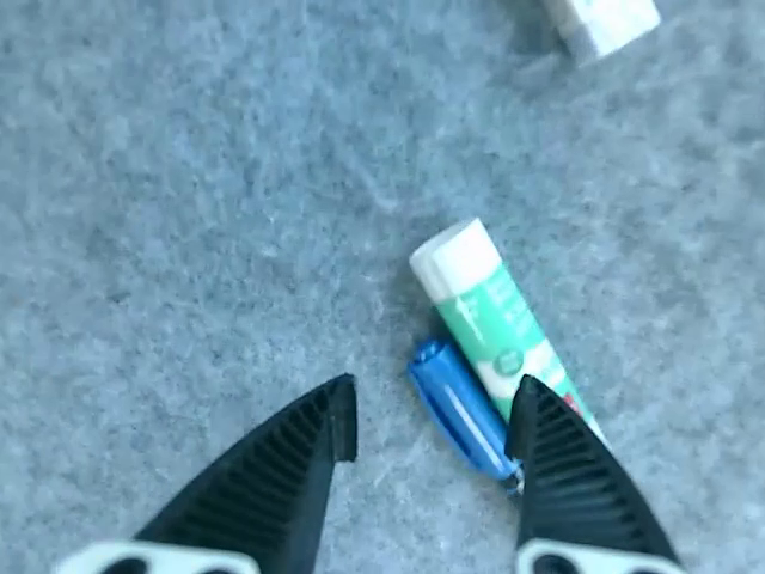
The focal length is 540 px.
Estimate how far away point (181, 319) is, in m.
0.137
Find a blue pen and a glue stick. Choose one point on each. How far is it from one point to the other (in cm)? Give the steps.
Blue pen: at (463, 414), depth ~ 13.7 cm
Glue stick: at (501, 321), depth ~ 13.0 cm
Difference in the image plane ~ 2.6 cm
Depth difference = 13.7 - 13.0 = 0.7 cm
Straight-line distance = sqrt(difference in the image plane**2 + depth difference**2) = sqrt(2.6**2 + 0.7**2) = 2.7 cm
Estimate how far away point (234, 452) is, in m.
0.096
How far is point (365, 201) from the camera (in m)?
0.135
